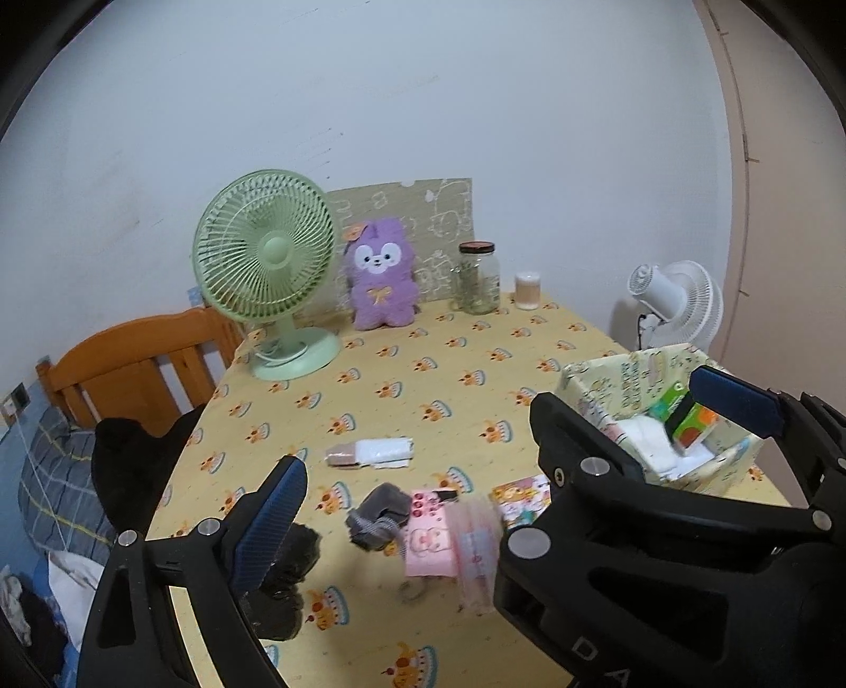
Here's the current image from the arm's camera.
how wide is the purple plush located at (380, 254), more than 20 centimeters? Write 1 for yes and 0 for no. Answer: 0
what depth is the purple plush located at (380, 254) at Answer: Approx. 59.0 centimeters.
